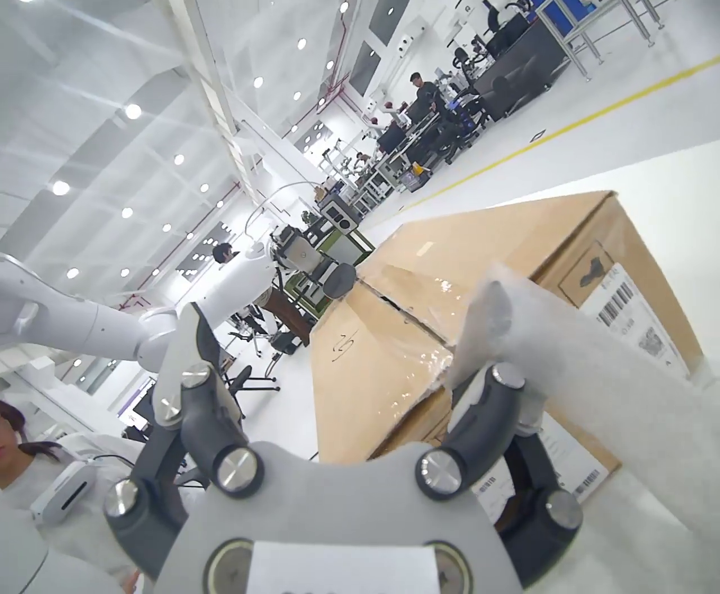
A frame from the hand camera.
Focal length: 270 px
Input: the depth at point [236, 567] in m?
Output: 0.05 m
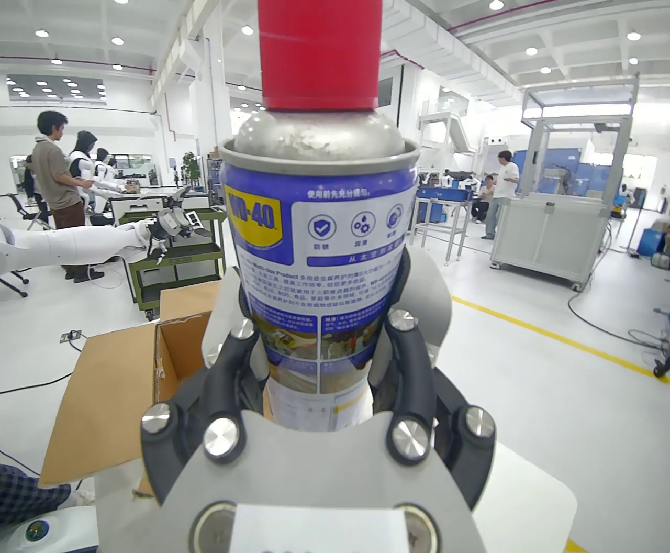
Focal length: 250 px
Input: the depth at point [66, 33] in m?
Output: 3.58 m
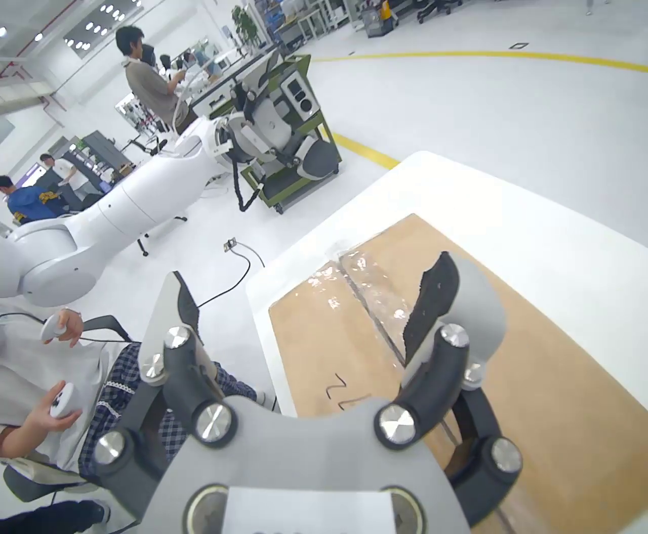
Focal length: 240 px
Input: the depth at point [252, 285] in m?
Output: 0.64 m
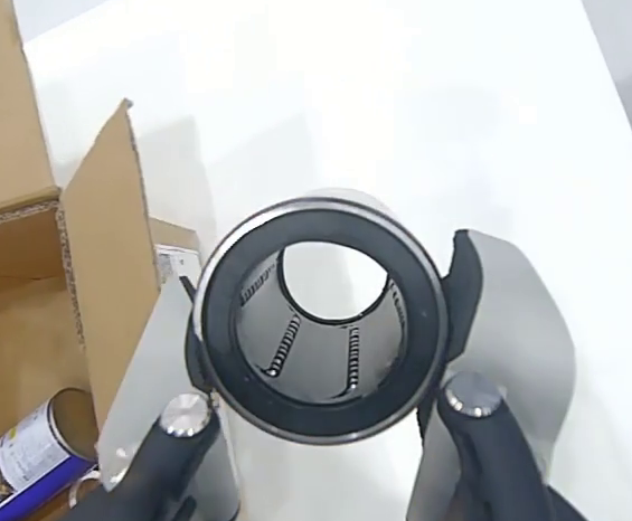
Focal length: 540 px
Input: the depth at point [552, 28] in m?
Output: 0.40 m
